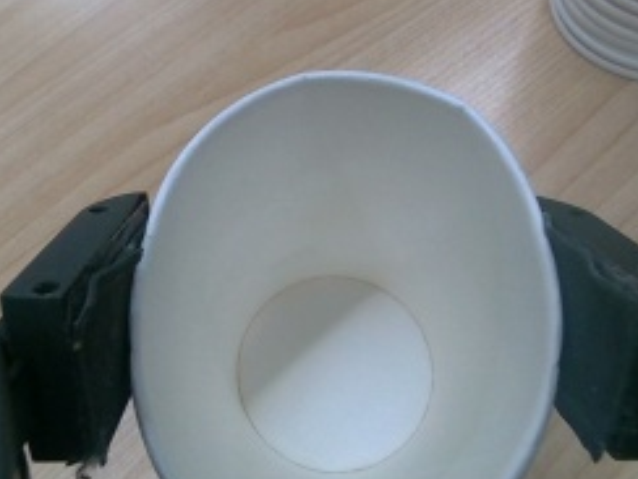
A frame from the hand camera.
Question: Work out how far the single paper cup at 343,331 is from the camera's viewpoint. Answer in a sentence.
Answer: The distance between the camera and the single paper cup at 343,331 comes out to 5.6 inches.

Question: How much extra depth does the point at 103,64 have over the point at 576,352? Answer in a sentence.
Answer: Relative to the point at 576,352, the point at 103,64 is further back by 5.4 inches.

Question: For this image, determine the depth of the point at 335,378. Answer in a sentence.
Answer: The range from the camera to the point at 335,378 is 5.4 inches.

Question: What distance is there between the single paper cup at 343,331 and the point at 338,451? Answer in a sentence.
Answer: The straight-line distance between the single paper cup at 343,331 and the point at 338,451 is 1.2 inches.

